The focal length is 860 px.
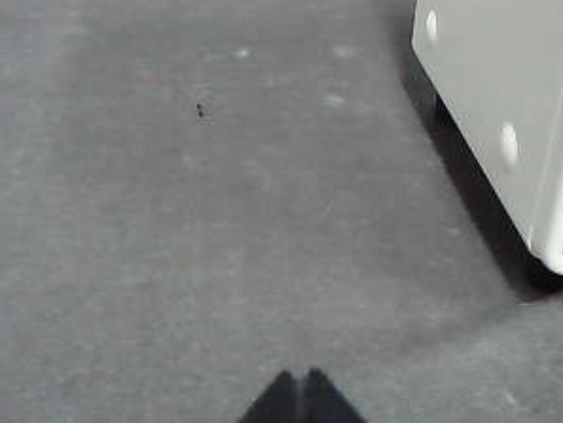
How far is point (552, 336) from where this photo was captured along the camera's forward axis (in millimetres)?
325

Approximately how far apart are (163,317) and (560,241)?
5.89 inches

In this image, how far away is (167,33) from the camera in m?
0.56

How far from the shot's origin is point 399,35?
0.58 metres

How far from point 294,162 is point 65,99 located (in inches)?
5.51

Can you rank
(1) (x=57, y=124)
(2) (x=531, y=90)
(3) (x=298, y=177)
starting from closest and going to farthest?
(2) (x=531, y=90) → (3) (x=298, y=177) → (1) (x=57, y=124)

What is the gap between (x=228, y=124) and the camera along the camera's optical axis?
461 mm

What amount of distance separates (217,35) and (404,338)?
1.008ft

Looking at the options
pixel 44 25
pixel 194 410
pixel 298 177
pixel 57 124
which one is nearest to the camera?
pixel 194 410

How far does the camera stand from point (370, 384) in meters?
0.30

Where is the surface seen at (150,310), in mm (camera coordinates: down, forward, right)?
(38, 332, -50)

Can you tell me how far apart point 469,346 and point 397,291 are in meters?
0.04

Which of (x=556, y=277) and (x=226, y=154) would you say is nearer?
(x=556, y=277)

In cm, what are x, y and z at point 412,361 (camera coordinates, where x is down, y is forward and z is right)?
(5.4, 31.1, 4.7)

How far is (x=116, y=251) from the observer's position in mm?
362

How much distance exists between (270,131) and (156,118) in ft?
0.20

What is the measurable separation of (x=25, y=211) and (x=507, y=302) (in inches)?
8.28

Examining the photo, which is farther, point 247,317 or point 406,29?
point 406,29

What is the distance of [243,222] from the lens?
38.2cm

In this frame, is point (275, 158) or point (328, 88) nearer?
point (275, 158)

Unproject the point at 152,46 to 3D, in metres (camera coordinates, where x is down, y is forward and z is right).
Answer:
(-0.105, 0.544, -0.082)

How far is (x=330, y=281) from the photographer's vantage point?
350 millimetres

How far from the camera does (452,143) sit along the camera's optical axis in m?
0.45
